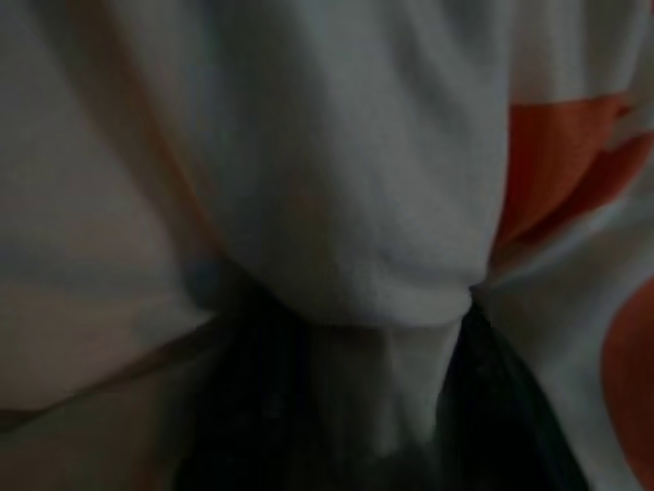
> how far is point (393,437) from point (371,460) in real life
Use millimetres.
~6 millimetres
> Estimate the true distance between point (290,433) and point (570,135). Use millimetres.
~70 millimetres
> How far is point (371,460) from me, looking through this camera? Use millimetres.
~71 millimetres
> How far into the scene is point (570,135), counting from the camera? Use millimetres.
~72 millimetres
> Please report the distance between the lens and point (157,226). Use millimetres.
~71 millimetres
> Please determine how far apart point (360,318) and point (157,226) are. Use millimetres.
~38 millimetres
